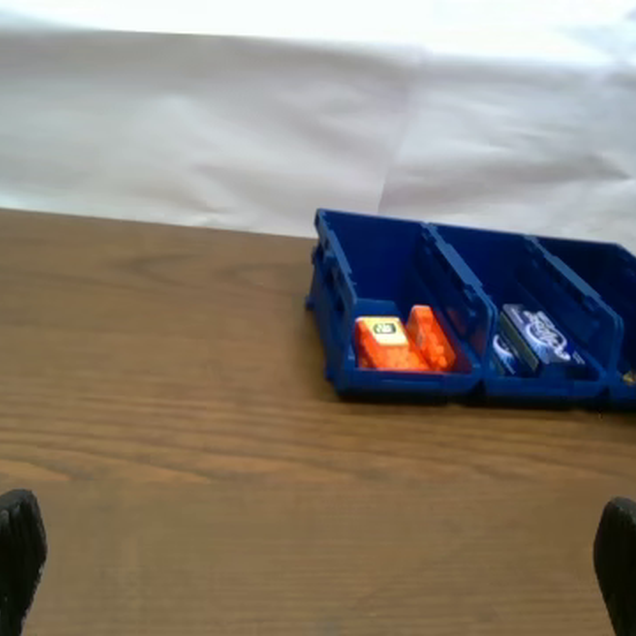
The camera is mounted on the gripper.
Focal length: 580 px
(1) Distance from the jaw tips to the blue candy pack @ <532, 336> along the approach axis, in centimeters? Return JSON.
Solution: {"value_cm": 31.9}
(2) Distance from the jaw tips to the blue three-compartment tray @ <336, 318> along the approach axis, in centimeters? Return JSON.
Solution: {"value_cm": 29.0}
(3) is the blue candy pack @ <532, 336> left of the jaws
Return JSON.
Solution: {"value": false}
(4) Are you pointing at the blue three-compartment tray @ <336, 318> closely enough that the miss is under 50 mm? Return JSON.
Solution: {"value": false}
